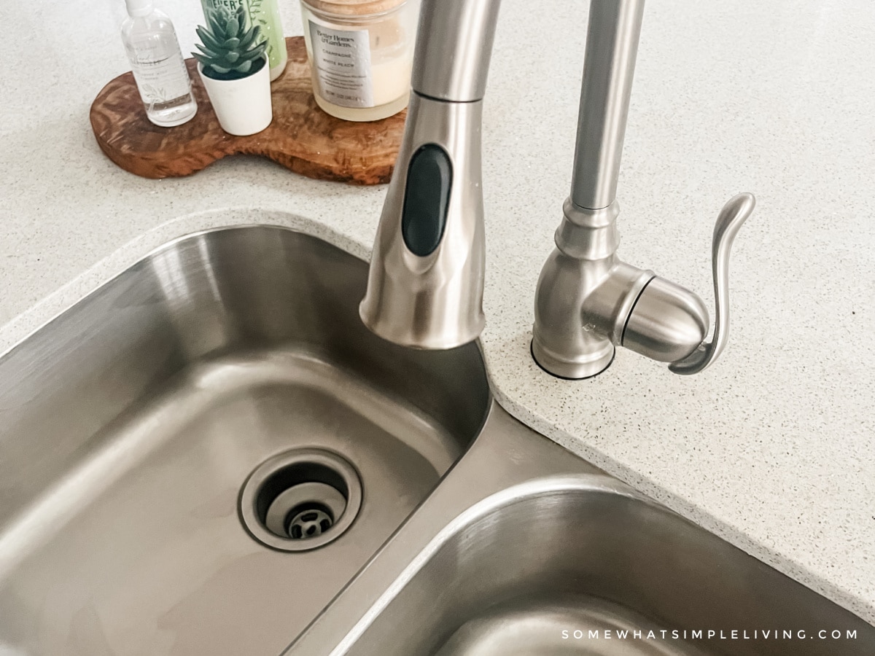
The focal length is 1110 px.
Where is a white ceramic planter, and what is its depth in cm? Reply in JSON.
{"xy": [240, 101], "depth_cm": 91.8}
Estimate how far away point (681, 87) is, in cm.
102.6
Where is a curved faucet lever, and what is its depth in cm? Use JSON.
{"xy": [721, 283], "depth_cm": 69.6}
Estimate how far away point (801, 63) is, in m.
1.058
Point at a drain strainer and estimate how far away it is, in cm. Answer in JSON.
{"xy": [300, 499], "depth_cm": 98.1}
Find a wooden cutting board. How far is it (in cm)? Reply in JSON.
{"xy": [277, 141], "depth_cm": 93.7}
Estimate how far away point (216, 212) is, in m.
0.919
